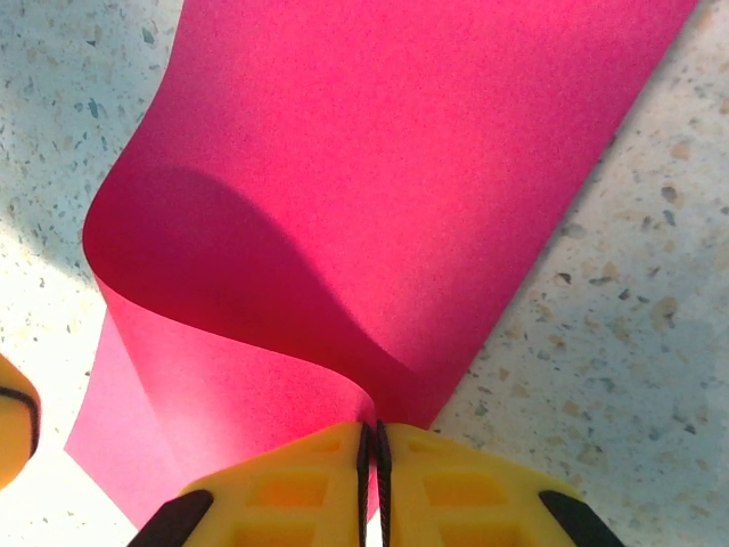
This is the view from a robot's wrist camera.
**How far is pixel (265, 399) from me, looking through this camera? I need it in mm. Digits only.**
111

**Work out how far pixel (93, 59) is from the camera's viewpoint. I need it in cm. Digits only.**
11.5

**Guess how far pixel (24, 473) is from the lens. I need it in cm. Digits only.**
16.8

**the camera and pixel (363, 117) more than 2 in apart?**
yes

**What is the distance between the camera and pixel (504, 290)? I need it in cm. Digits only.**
8.3

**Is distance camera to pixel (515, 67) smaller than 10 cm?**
yes

